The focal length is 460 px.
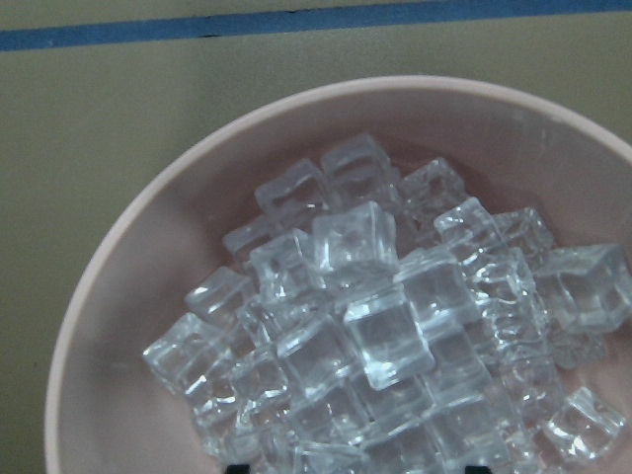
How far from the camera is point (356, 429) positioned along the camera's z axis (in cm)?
16.4

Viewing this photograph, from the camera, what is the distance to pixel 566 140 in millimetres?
128

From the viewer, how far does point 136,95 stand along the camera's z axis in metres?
0.22

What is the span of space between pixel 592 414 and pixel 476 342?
5.4 cm

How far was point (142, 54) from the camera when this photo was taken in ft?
0.72

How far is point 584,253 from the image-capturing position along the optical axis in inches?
6.21

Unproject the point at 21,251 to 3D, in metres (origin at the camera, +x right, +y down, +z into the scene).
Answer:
(-0.147, 0.008, 0.226)

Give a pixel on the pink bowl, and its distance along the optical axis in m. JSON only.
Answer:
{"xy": [119, 327], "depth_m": 0.148}

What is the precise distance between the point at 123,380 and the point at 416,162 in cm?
12.9

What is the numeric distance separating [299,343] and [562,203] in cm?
10.2

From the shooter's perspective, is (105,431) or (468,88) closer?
(468,88)

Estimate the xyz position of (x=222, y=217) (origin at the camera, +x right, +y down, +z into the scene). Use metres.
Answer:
(-0.034, -0.006, 0.166)

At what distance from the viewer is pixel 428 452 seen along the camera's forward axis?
0.16m

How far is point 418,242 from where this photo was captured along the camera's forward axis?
168 millimetres

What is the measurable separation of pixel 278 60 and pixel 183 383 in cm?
15.1

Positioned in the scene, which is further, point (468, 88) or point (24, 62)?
point (24, 62)

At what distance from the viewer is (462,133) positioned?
0.477ft

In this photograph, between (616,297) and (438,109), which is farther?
(616,297)
